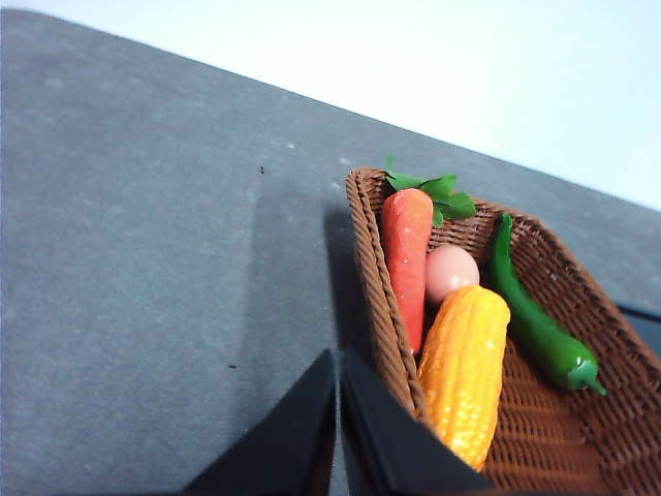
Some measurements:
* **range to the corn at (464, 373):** 241 mm
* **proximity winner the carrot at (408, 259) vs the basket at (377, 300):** The basket
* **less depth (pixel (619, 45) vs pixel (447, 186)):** Pixel (447, 186)
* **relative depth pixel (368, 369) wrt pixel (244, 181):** -333 mm
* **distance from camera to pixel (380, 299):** 253 mm
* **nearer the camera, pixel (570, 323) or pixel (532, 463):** Pixel (532, 463)
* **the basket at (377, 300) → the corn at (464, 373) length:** 58 mm
